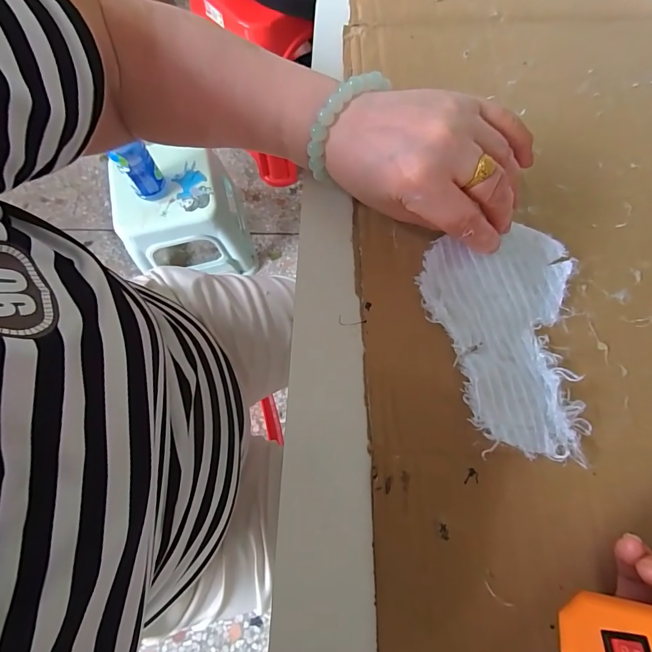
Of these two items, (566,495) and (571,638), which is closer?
(571,638)

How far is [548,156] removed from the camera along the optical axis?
0.897ft

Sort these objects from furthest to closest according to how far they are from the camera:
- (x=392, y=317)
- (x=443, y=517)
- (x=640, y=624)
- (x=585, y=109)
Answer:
(x=585, y=109), (x=392, y=317), (x=443, y=517), (x=640, y=624)

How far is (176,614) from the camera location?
1.189 feet

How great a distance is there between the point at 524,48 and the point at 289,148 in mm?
231

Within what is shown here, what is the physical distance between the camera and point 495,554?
20.3cm

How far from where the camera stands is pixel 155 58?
9.14 inches

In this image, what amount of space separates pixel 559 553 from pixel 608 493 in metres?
0.043

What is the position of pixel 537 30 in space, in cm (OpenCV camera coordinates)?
(18.1, -25.3, 31.3)

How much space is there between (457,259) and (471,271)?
12mm

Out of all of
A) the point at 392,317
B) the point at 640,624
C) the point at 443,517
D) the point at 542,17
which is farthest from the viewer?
the point at 542,17

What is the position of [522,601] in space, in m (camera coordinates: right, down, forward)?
(0.101, 0.141, 0.197)

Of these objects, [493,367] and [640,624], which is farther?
[493,367]

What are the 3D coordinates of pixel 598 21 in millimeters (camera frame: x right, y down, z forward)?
(233, -260, 311)

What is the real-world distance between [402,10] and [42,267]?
1.123 feet

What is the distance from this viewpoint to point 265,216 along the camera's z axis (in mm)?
1166

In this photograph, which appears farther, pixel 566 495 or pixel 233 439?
pixel 233 439

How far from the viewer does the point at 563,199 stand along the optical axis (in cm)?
26.5

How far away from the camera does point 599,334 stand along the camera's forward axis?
0.235 meters

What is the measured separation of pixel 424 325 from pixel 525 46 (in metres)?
0.267

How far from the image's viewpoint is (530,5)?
32.2 cm

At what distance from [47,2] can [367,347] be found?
25.7cm

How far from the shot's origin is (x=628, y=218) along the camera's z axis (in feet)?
0.846
